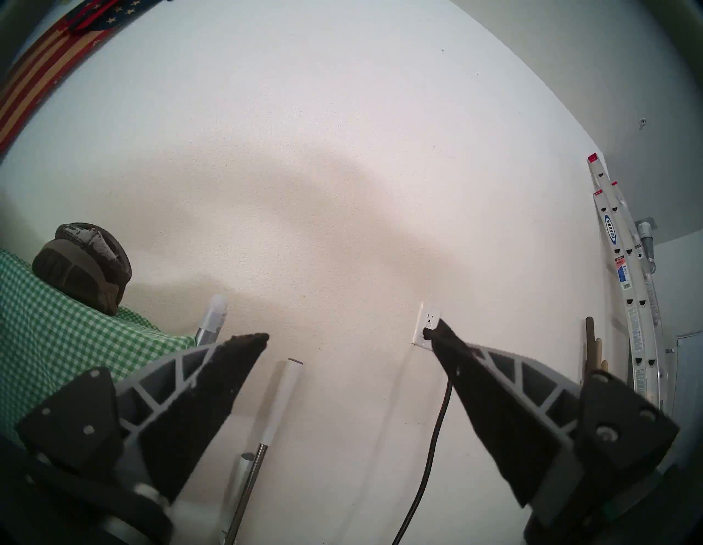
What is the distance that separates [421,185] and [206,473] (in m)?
0.87

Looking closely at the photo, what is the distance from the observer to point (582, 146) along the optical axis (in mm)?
1580

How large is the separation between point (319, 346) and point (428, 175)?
23.87 inches

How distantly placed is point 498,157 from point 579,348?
877mm

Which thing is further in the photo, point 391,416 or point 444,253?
point 444,253

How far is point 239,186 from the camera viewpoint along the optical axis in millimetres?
572

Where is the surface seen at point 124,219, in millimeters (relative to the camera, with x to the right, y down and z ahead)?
(-433, -93, 462)

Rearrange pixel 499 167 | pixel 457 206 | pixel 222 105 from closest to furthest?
pixel 222 105 → pixel 457 206 → pixel 499 167

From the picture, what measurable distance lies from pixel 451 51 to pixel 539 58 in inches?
37.20

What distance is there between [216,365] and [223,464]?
20.74 inches

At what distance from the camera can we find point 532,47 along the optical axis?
139.2 cm

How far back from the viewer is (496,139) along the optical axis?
41.22 inches

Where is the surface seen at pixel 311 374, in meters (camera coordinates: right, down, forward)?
(-0.075, 0.223, 0.543)

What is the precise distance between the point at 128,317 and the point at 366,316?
0.47 meters

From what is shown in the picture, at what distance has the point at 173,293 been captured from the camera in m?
0.47

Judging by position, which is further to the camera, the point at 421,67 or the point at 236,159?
the point at 421,67

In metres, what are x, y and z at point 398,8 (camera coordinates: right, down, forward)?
(0.235, -1.199, 1.039)

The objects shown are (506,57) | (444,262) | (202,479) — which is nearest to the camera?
(202,479)

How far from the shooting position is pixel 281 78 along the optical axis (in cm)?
68.4

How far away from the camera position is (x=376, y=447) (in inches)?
22.03

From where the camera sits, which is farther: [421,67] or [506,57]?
[506,57]

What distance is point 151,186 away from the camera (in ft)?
1.63

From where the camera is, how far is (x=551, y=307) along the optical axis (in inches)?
37.03
